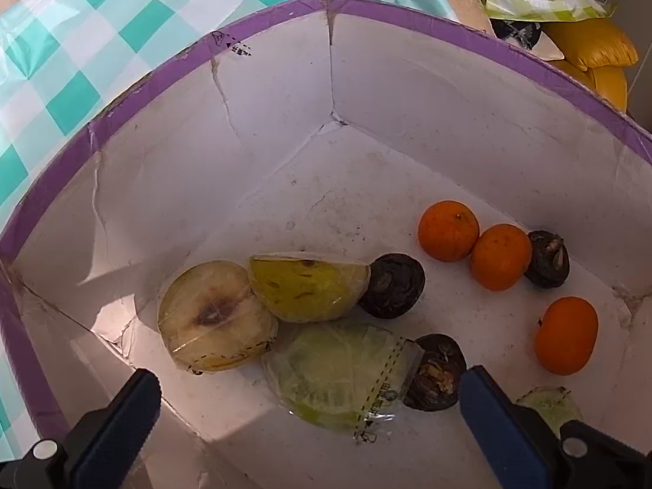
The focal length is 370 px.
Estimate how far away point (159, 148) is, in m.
0.174
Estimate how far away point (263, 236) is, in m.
0.233
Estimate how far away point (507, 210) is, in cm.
22.9
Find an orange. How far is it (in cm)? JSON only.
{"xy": [448, 229], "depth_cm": 19.6}
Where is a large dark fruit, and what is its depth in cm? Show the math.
Position in the image: (396, 282)
Edges: (383, 318), (404, 254)
Apparent size = sqrt((404 - 383)**2 + (318 - 254)**2) = 67 px
Real size ~ 3.7 cm
Distance from the camera = focal length * real size / apparent size = 370 * 3.7 / 67 = 20.4 cm
